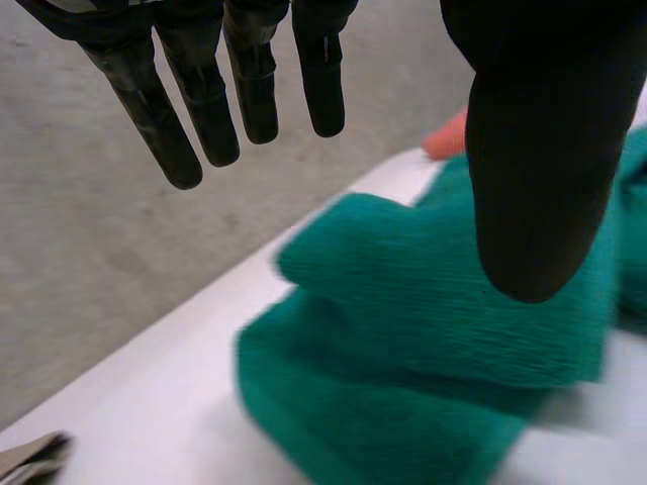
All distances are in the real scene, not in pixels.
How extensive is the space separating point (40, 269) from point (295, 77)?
0.564 meters

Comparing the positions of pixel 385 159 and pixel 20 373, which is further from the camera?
pixel 385 159

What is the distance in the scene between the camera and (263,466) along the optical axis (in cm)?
21.4

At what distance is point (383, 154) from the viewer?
0.940 m

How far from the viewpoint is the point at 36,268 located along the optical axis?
53.1cm

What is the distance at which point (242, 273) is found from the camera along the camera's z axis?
62.8 centimetres

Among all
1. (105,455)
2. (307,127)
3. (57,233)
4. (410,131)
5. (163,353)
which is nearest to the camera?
(105,455)

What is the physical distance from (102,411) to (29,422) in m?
0.170

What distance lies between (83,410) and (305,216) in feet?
1.627

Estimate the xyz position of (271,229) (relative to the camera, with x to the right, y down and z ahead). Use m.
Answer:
(-0.100, -0.030, 0.749)

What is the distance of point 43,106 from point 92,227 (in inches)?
6.99

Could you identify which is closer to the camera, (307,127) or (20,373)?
(20,373)

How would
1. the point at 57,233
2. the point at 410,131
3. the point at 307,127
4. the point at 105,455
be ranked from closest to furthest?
the point at 105,455, the point at 57,233, the point at 307,127, the point at 410,131

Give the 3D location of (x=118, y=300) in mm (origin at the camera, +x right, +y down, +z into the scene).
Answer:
(-307, 82, 588)

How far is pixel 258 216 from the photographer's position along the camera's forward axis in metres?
0.735

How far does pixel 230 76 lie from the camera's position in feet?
2.333

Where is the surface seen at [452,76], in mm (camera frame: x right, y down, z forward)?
(364, -484, 1124)

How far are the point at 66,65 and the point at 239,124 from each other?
0.878 feet

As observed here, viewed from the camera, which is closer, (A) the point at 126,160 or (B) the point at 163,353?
(B) the point at 163,353

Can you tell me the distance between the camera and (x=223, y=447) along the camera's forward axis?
0.800ft

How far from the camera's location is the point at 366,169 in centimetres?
90.4

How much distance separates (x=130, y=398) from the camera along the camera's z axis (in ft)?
1.257

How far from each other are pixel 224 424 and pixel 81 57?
1.913ft
